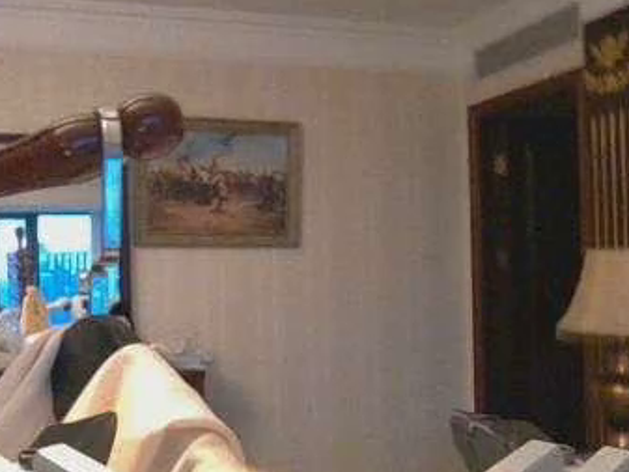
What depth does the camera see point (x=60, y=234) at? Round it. Roughly 323 centimetres from the viewpoint.
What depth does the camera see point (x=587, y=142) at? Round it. Roughly 322 centimetres from the viewpoint.
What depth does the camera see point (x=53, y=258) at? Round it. Roughly 322 centimetres from the viewpoint.
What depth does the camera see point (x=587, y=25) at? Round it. Roughly 320 centimetres from the viewpoint.
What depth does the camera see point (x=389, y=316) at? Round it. Roughly 388 centimetres from the viewpoint.
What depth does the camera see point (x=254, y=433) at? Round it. Roughly 357 centimetres from the viewpoint.
